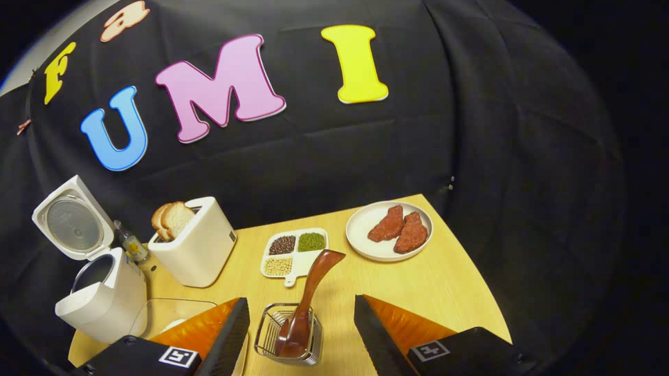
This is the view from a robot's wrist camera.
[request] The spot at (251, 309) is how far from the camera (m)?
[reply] The camera is 0.350 m from the spot at (251, 309).
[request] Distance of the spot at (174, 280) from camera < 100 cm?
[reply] Yes
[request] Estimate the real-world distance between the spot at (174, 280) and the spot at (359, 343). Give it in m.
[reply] Close to 0.508 m.
